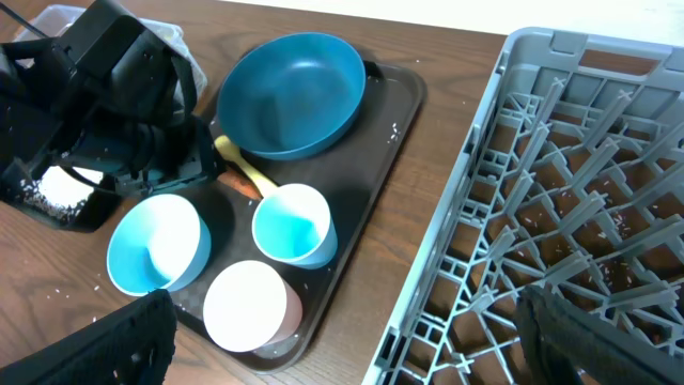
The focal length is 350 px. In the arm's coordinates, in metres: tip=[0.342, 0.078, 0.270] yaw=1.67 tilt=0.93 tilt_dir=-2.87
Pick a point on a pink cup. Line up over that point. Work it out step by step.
Pink cup: at (252, 304)
Where the gripper would land: (396, 353)
Gap right in the picture ≈ -0.122 m
Gap up in the picture ≈ 0.038 m
Picture right, in the arm's axes = (cos(yaw), sin(yaw)) = (cos(1.67), sin(1.67)) = (-0.099, 0.995)
Picture up, in the arm's axes = (-sin(yaw), cos(yaw)) = (-0.995, -0.099)
Move = gap right × picture right + gap up × picture up = -0.122 × (-0.099, 0.995) + 0.038 × (-0.995, -0.099) = (-0.026, -0.125) m
Target = tip + move = (0.342, 0.078) + (-0.026, -0.125) = (0.316, -0.047) m
Distance to move = √((-0.026)² + (-0.125)²) = 0.128 m
Lined up before the move (within 0.02 m)? 0.128 ≥ 0.02, so no
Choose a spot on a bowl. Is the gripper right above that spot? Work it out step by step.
Bowl: at (160, 244)
Where the gripper would land: (396, 353)
Gap right in the picture ≈ -0.298 m
Gap up in the picture ≈ 0.130 m
Picture right, in the arm's axes = (cos(yaw), sin(yaw)) = (cos(1.67), sin(1.67)) = (-0.099, 0.995)
Picture up, in the arm's axes = (-sin(yaw), cos(yaw)) = (-0.995, -0.099)
Move = gap right × picture right + gap up × picture up = -0.298 × (-0.099, 0.995) + 0.130 × (-0.995, -0.099) = (-0.100, -0.309) m
Target = tip + move = (0.342, 0.078) + (-0.100, -0.309) = (0.242, -0.231) m
Distance to move = √((-0.100)² + (-0.309)²) = 0.325 m
Lined up (within 0.02 m)? 0.325 ≥ 0.02, so no
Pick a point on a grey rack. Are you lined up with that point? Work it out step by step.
Grey rack: at (559, 212)
Where the gripper would land: (396, 353)
Gap right in the picture ≈ 0.169 m
Gap up in the picture ≈ 0.131 m
Picture right, in the arm's axes = (cos(yaw), sin(yaw)) = (cos(1.67), sin(1.67)) = (-0.099, 0.995)
Picture up, in the arm's axes = (-sin(yaw), cos(yaw)) = (-0.995, -0.099)
Move = gap right × picture right + gap up × picture up = 0.169 × (-0.099, 0.995) + 0.131 × (-0.995, -0.099) = (-0.147, 0.155) m
Target = tip + move = (0.342, 0.078) + (-0.147, 0.155) = (0.195, 0.233) m
Distance to move = √((-0.147)² + 0.155²) = 0.214 m
Lined up (within 0.02 m)? 0.214 ≥ 0.02, so no
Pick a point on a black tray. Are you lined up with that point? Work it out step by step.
Black tray: at (345, 171)
Where the gripper would land: (396, 353)
Gap right in the picture ≈ -0.054 m
Gap up in the picture ≈ 0.209 m
Picture right, in the arm's axes = (cos(yaw), sin(yaw)) = (cos(1.67), sin(1.67)) = (-0.099, 0.995)
Picture up, in the arm's axes = (-sin(yaw), cos(yaw)) = (-0.995, -0.099)
Move = gap right × picture right + gap up × picture up = -0.054 × (-0.099, 0.995) + 0.209 × (-0.995, -0.099) = (-0.203, -0.074) m
Target = tip + move = (0.342, 0.078) + (-0.203, -0.074) = (0.139, 0.004) m
Distance to move = √((-0.203)² + (-0.074)²) = 0.216 m
Lined up (within 0.02 m)? 0.216 ≥ 0.02, so no
